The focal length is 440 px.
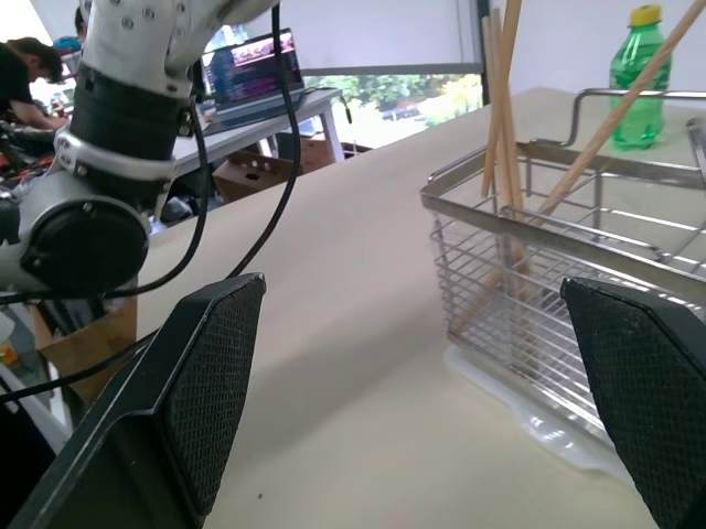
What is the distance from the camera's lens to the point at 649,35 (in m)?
0.52

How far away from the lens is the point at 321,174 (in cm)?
73.3

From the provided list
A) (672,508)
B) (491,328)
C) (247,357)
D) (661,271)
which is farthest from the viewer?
(491,328)

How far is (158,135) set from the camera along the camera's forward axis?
26.6 centimetres

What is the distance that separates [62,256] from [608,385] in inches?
10.74

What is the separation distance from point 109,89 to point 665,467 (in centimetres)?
28.6

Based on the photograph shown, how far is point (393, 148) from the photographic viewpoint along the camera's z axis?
753mm

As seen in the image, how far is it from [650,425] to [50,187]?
295 mm

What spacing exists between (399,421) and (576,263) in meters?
0.17

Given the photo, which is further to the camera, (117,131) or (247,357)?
(117,131)

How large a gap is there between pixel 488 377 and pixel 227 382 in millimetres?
268

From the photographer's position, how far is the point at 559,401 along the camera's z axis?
26.7 centimetres

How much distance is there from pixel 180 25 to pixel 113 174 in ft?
0.31

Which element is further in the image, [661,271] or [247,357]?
[661,271]

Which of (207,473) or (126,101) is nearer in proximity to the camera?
(207,473)

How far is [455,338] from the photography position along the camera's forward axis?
0.34 m

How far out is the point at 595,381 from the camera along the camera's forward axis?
0.09m

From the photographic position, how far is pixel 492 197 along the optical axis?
0.29 m

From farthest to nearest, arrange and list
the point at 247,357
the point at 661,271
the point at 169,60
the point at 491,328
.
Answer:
the point at 491,328 → the point at 169,60 → the point at 661,271 → the point at 247,357

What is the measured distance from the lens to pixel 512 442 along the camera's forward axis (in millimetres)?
267

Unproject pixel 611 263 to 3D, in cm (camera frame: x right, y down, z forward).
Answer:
(10.6, 0.0, 17.1)

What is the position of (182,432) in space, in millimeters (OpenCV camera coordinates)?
(-23, 24, 61)

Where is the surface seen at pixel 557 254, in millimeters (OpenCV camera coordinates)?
(94, -4, 192)
